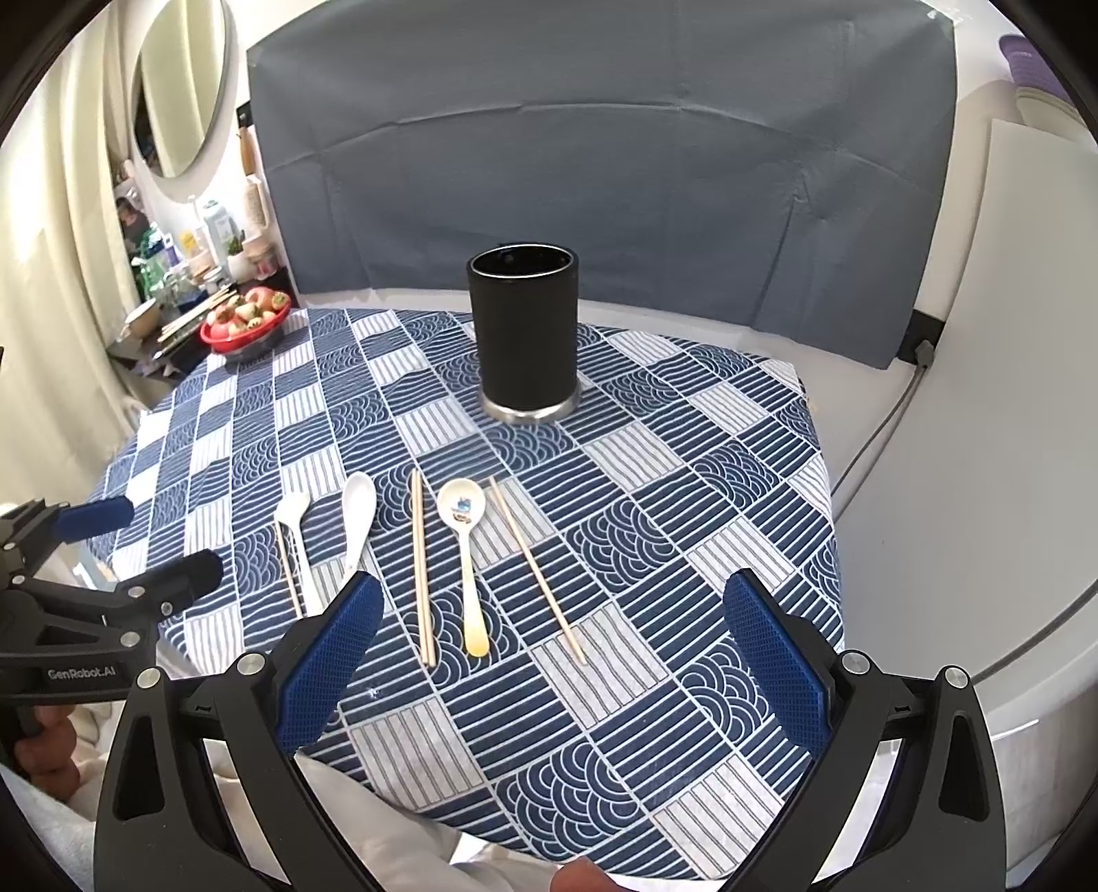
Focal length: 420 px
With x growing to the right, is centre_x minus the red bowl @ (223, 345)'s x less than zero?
no
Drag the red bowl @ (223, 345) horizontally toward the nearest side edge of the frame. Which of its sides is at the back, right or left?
right
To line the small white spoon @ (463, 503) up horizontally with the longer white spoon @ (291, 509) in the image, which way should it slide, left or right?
left
